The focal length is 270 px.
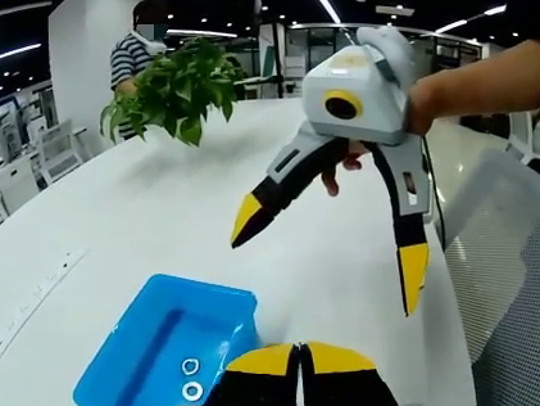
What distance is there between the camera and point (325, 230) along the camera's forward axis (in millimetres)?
404

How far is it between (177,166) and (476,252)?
71.9 cm

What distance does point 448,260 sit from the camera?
32.9cm

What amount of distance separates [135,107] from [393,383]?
2.443 feet

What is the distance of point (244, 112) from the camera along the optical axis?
1.408m

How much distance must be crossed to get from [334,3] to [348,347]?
5.810 m

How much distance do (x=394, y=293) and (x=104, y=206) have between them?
24.28 inches

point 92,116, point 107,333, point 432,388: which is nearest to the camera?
point 432,388

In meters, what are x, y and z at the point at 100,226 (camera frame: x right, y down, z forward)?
(-0.349, 0.042, 0.478)

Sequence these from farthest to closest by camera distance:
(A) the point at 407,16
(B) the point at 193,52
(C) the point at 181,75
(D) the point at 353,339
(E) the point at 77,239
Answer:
(A) the point at 407,16 > (B) the point at 193,52 > (C) the point at 181,75 > (E) the point at 77,239 > (D) the point at 353,339

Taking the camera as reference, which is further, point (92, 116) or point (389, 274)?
point (92, 116)

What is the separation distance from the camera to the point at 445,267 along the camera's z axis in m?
0.300

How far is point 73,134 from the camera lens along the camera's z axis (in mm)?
2218

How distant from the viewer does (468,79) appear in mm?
193

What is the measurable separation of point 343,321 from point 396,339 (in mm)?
61

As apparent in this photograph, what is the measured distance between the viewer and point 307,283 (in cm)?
31.3

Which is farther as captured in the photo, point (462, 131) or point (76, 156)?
point (462, 131)

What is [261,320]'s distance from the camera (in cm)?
27.1

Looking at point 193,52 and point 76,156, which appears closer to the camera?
point 193,52

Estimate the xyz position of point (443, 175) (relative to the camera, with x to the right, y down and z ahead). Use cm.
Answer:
(168.4, -30.0, 226.7)

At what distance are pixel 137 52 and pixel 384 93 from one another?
1.600m

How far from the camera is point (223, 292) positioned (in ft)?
0.797

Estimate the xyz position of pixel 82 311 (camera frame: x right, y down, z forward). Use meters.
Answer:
(-0.262, 0.140, 0.285)
